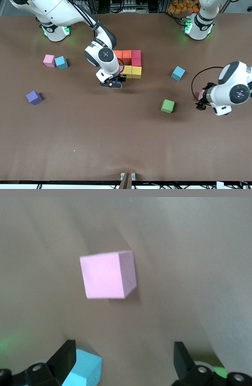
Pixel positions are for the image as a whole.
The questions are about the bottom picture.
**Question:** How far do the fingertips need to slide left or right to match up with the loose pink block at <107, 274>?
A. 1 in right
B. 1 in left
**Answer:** B

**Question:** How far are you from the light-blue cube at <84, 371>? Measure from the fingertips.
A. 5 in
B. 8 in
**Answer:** B

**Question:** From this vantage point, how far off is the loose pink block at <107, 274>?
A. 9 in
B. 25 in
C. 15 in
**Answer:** A

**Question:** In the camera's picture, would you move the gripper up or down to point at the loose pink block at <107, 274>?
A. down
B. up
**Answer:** B

